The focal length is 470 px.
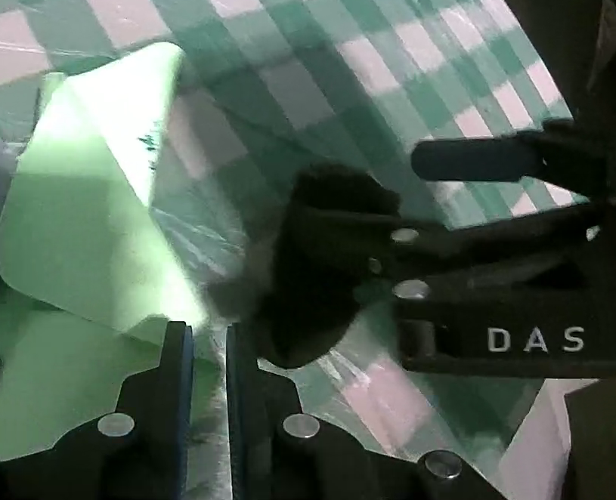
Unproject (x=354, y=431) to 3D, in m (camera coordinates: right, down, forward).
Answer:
(0.021, 0.072, 0.176)

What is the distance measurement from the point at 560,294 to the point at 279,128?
15.4 cm

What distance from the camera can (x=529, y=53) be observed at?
342 mm

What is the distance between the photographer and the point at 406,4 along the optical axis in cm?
28.6

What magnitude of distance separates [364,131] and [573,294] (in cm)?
17.3

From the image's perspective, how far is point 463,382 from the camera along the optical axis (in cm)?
20.6

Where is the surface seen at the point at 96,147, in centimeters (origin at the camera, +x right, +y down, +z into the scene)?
(-6.2, -3.0, 12.4)

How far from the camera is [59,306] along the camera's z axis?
12.5cm

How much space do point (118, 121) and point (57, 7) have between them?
2.58 inches

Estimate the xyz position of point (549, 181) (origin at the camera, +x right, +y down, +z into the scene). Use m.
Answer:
(0.100, -0.025, 0.169)

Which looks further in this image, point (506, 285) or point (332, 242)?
point (332, 242)

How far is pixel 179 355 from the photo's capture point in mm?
101

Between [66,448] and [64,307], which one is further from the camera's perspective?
[64,307]

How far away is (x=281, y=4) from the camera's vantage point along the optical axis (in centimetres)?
22.6

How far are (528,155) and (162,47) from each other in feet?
0.516

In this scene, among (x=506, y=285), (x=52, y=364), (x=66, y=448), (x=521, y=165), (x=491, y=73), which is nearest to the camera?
(x=66, y=448)

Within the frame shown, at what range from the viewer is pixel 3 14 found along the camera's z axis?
0.461 feet

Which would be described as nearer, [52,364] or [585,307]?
[585,307]

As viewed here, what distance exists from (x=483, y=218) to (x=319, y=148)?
11.6 centimetres

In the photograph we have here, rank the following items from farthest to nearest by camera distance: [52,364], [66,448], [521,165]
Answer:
[521,165] > [52,364] > [66,448]

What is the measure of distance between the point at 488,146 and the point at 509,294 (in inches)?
4.39

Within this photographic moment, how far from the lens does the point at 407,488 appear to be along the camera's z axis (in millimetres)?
74

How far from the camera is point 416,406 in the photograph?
19.2 cm
